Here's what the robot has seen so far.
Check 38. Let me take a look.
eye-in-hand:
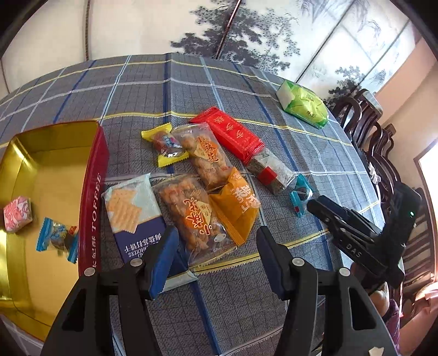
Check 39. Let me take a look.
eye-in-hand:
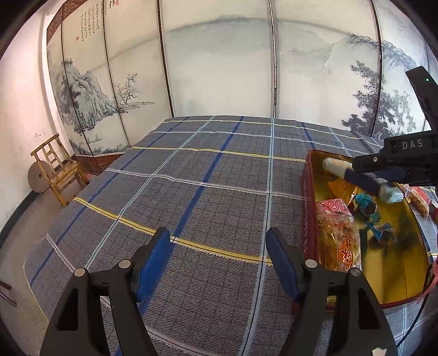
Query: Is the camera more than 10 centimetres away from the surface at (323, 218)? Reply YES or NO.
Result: YES.
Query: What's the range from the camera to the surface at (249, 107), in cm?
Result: About 66.7 centimetres.
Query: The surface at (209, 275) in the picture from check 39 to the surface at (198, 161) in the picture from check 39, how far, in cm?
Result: About 22.7 centimetres.
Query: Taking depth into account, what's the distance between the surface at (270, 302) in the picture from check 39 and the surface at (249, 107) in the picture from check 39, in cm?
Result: About 71.2 centimetres.
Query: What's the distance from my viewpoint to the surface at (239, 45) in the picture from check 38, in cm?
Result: About 47.0 centimetres.
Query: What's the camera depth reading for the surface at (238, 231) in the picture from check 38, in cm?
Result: About 18.3 centimetres.
